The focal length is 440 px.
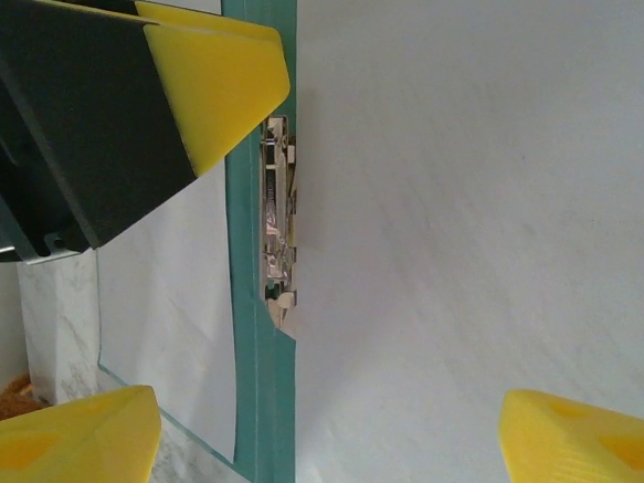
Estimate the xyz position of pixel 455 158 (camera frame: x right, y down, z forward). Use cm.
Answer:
(4.7, -2.9, 15.2)

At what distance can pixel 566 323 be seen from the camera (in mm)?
133

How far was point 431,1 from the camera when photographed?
0.151 m

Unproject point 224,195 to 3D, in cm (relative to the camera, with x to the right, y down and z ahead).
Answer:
(-5.5, -2.6, 24.8)

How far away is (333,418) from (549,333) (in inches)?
4.49

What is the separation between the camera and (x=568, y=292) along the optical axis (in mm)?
132

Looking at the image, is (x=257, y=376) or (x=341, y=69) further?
(x=257, y=376)

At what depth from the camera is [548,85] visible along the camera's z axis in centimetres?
12.9

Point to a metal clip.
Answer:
(277, 238)

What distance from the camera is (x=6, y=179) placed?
11.1 cm

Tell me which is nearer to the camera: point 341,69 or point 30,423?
point 30,423

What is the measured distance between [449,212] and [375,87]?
5.8cm

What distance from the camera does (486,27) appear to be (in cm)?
13.9

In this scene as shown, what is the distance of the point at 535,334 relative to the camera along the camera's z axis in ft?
0.459

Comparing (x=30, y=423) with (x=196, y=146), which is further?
(x=196, y=146)

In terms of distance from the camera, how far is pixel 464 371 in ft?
0.521

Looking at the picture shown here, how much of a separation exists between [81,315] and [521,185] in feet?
1.510

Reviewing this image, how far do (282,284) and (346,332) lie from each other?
40 millimetres
